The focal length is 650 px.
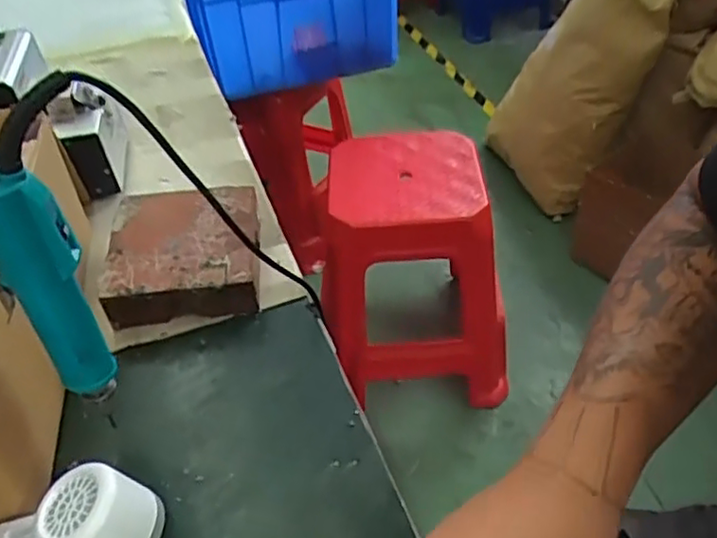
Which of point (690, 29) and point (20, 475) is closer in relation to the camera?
point (20, 475)

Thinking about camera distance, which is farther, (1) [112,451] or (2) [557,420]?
(1) [112,451]

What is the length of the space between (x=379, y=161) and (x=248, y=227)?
0.67m

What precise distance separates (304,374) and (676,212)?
0.31 metres

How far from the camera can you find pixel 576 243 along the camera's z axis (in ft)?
5.37

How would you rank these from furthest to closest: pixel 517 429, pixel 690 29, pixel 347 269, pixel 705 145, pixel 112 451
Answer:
1. pixel 705 145
2. pixel 690 29
3. pixel 517 429
4. pixel 347 269
5. pixel 112 451

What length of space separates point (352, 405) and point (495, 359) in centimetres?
90.4

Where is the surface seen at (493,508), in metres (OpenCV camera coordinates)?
(0.066, 0.117, 0.313)

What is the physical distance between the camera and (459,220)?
113.9cm

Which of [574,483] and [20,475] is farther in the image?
[20,475]

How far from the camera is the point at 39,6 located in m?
1.26

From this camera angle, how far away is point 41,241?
379 millimetres

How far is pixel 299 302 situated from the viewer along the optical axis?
0.60 metres

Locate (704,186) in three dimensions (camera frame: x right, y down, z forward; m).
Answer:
(0.213, -0.051, 0.389)

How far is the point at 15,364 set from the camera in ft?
1.44

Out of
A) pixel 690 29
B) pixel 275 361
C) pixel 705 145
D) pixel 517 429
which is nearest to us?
pixel 275 361

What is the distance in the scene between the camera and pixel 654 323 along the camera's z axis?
14.04 inches

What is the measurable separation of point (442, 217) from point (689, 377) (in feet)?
2.65

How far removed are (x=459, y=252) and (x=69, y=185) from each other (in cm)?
70.8

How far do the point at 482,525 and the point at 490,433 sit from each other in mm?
1082

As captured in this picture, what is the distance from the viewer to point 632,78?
1720 mm

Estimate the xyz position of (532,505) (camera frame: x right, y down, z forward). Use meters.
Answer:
(0.083, 0.113, 0.305)

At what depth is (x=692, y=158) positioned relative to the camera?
69.63 inches
